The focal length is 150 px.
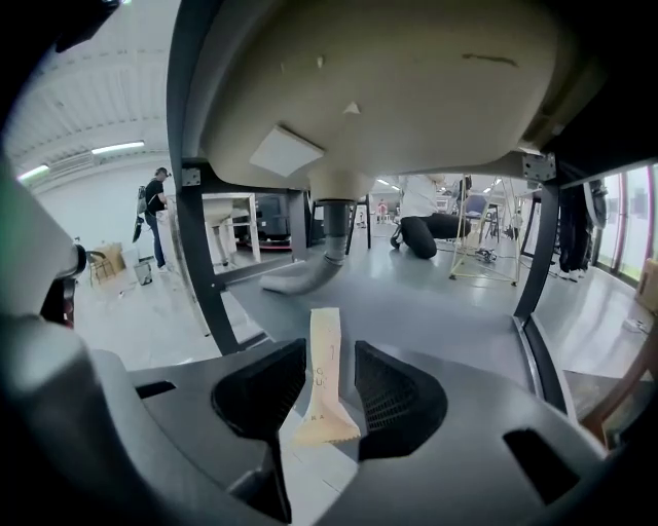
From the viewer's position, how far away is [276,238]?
1.209 metres

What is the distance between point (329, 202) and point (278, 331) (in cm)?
20.0

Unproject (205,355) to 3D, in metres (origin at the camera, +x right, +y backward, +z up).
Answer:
(-0.606, -0.559, -0.458)

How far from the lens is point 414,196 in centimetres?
107.2

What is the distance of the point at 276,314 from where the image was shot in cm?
25.9

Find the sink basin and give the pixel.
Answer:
(379, 94)

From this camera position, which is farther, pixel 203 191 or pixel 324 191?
pixel 203 191

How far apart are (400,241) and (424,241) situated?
33.3 cm

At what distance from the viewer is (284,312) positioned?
0.871 feet

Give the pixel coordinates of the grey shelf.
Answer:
(432, 298)

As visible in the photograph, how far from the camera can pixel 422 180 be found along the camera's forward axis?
1.010m

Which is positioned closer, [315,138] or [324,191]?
[315,138]

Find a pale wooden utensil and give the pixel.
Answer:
(323, 379)

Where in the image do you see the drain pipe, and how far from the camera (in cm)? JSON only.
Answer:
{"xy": [332, 232], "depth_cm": 20.9}

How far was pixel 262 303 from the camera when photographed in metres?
0.293

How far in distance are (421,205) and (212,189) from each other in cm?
129.2

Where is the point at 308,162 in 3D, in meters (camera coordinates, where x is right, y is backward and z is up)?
(-0.023, -0.155, 0.111)

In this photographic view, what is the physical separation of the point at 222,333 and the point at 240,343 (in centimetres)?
7.7

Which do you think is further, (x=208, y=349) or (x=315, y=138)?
(x=208, y=349)

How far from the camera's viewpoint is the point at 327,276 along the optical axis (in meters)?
0.246

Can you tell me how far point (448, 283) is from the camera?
23.69 inches
